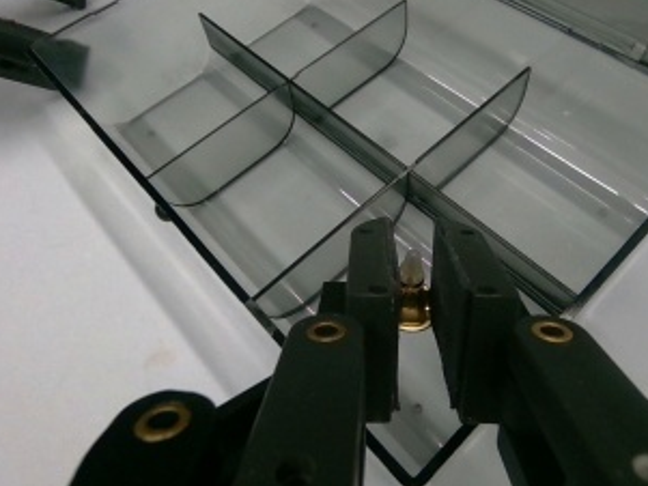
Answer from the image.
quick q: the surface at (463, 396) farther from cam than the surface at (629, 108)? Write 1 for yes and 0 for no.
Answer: 0
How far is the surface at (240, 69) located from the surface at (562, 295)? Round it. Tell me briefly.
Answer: 0.15 m
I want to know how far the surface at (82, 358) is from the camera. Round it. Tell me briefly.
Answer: About 0.16 m.
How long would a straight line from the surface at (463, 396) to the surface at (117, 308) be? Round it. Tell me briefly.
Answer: Looks like 0.13 m.
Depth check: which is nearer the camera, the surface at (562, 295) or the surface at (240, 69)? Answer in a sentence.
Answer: It's the surface at (562, 295).
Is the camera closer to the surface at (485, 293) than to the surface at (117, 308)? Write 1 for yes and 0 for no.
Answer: 1
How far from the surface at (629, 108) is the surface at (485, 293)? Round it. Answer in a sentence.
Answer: It's about 0.14 m.
